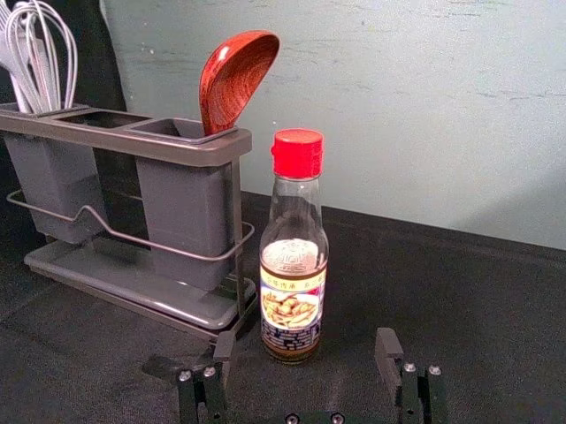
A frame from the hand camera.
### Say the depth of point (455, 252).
419 millimetres

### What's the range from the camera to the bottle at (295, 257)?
224 millimetres

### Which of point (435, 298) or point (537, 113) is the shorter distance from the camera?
point (435, 298)

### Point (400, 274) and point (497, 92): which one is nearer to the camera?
point (400, 274)

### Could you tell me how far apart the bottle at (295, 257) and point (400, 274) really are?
203 millimetres

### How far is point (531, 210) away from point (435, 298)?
509 millimetres

